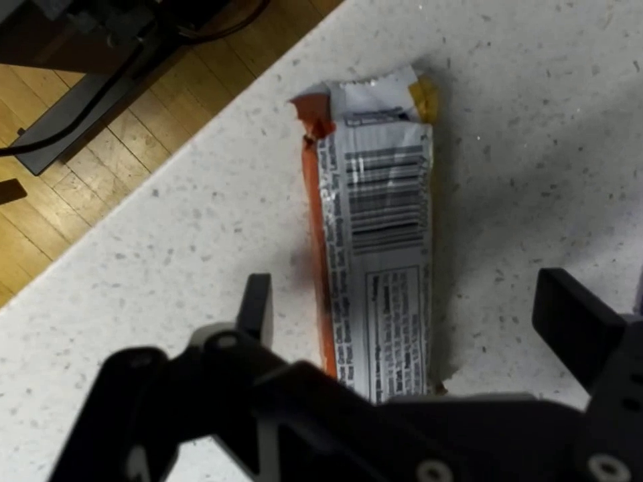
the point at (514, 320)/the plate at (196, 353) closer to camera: Can't see any plate
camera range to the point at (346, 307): 157 mm
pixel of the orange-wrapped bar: (378, 228)
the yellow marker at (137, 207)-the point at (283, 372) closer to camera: Yellow marker not visible
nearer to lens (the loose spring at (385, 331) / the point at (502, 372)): Not in the image
